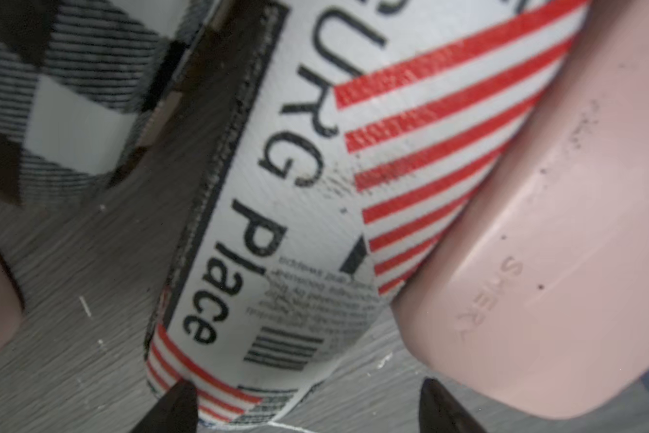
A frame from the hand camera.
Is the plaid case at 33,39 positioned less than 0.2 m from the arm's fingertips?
yes

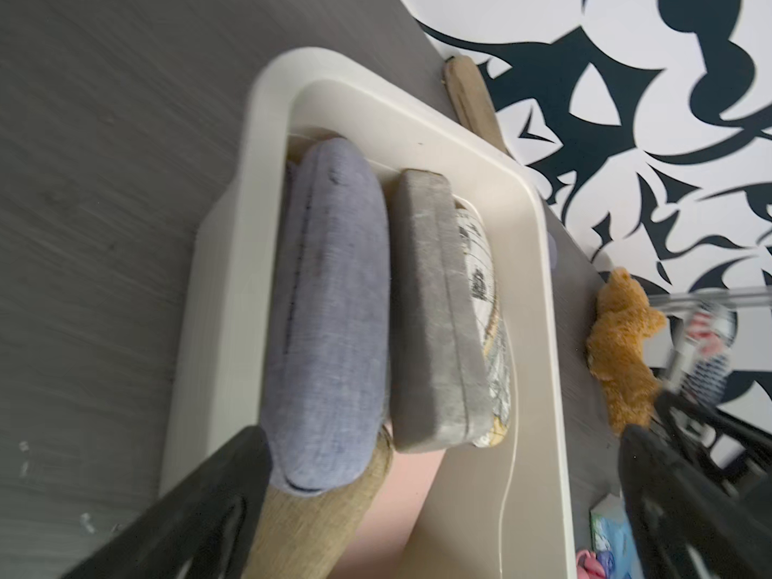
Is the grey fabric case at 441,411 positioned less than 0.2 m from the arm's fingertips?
yes

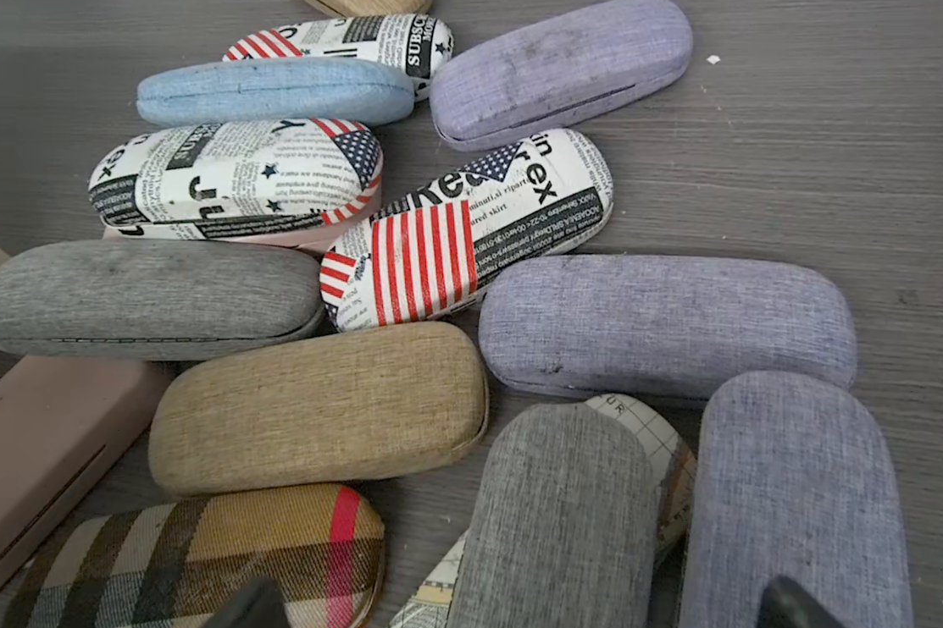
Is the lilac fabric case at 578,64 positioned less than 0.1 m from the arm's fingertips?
no

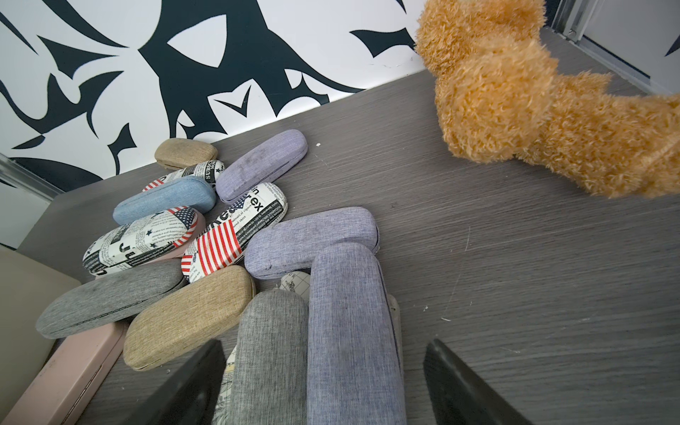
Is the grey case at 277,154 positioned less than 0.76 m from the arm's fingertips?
yes

